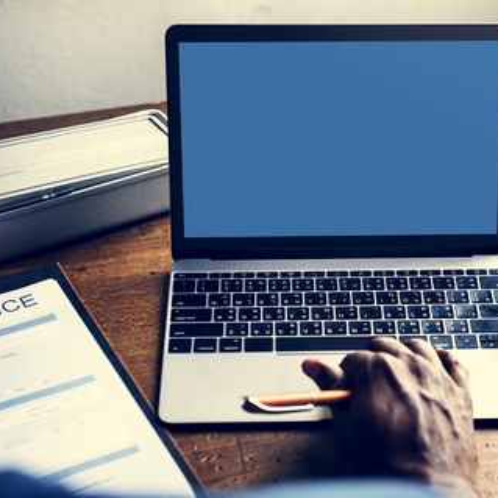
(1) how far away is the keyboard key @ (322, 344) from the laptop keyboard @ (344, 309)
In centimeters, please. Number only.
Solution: 3.9
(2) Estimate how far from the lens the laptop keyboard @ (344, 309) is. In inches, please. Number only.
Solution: 36.6
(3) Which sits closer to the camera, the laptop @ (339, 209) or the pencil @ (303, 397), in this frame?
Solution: pencil
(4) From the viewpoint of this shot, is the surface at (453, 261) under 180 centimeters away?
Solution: Yes.
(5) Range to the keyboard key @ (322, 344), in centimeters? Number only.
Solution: 90.6
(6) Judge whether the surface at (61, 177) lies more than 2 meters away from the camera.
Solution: No.
